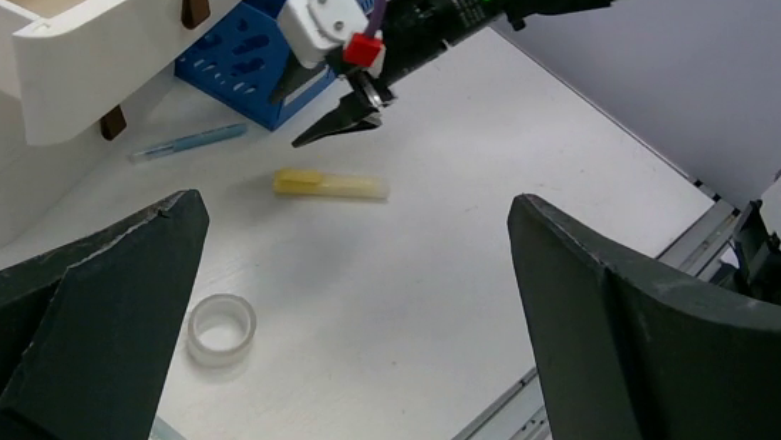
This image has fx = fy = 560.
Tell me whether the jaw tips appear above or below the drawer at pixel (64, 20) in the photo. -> The jaw tips appear below the drawer at pixel (64, 20) in the photo.
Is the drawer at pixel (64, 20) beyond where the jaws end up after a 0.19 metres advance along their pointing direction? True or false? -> false
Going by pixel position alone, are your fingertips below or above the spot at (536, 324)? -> The fingertips appear above the spot at (536, 324) in the frame.
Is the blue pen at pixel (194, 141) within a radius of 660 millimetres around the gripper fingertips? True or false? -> true
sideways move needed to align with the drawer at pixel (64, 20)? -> Looks like 0.155 metres to the left.
